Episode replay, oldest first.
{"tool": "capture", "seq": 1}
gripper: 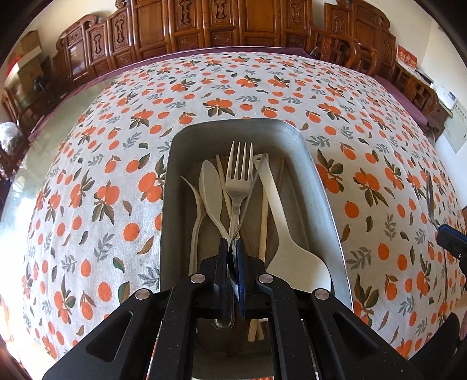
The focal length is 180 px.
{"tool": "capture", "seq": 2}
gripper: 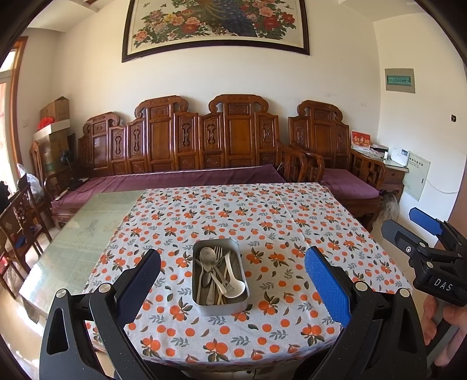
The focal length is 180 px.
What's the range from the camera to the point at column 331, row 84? approximately 53.4 inches
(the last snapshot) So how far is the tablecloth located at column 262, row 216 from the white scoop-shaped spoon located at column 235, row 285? approximately 13.4 inches
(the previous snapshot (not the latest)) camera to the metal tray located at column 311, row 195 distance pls approximately 5.8 inches
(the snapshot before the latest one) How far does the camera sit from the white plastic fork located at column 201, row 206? approximately 6.5 inches
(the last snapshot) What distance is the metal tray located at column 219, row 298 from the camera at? approximately 14.6 inches
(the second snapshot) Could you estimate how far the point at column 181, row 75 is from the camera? approximately 50.9 inches
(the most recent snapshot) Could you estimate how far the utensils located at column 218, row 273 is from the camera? approximately 17.4 inches
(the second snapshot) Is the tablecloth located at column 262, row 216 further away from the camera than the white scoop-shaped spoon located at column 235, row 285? yes
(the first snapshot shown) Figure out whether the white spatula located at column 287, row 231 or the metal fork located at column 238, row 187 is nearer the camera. the white spatula
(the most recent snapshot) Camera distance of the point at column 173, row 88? approximately 52.8 inches
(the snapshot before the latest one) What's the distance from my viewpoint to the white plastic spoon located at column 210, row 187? approximately 6.6 inches
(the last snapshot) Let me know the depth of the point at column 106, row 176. approximately 57.6 inches
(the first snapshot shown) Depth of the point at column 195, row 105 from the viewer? approximately 10.8 inches
